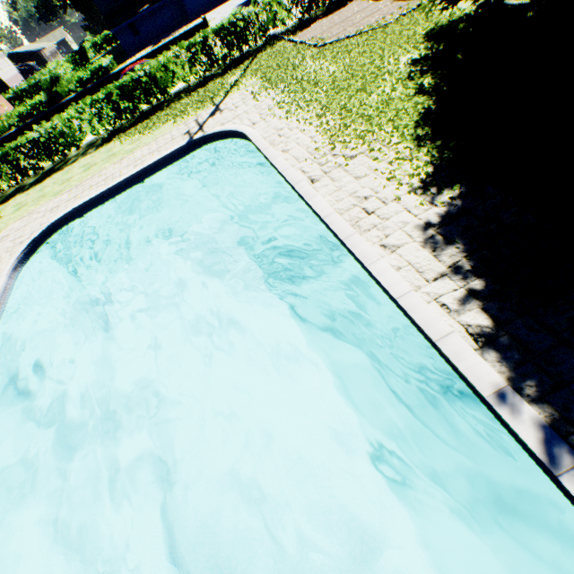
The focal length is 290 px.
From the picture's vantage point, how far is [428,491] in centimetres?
479

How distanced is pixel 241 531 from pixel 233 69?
1947 cm

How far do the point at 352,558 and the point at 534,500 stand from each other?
285cm

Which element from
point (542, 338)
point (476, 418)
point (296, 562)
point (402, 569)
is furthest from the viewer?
point (296, 562)

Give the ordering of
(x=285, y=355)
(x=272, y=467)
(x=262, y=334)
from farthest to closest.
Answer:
(x=262, y=334) → (x=285, y=355) → (x=272, y=467)

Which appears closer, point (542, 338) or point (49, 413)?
point (542, 338)

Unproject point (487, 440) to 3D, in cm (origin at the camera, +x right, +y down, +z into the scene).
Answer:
(289, 222, 414)

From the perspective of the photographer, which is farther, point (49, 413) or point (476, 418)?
point (49, 413)

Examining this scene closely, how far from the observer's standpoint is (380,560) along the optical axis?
4492 millimetres

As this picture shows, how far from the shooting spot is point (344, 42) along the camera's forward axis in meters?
12.0

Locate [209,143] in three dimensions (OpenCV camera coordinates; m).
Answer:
(-3.15, -5.81, 11.66)

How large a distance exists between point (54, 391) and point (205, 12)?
4821cm

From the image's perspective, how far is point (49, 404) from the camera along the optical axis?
9.09m

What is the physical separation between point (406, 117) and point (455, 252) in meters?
4.54

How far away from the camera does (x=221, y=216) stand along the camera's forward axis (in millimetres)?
13125

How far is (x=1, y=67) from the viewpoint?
49531mm

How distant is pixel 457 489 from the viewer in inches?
184

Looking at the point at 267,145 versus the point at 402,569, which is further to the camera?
the point at 267,145

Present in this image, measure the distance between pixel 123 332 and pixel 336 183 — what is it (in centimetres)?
902

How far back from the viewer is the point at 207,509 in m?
5.82

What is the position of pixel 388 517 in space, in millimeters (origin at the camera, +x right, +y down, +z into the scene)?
(1689, 3832, 4762)

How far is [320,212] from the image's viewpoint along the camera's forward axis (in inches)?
245

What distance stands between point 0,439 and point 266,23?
21336mm
